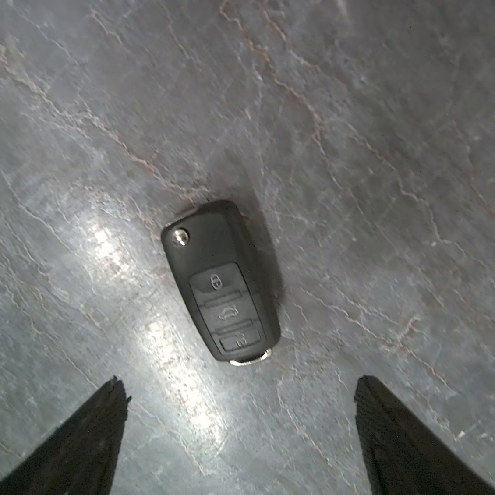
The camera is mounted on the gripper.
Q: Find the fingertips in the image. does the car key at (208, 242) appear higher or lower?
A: higher
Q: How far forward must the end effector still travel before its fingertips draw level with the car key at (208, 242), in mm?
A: 35
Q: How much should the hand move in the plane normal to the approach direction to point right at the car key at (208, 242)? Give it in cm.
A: left: 1.2, up: 3.5
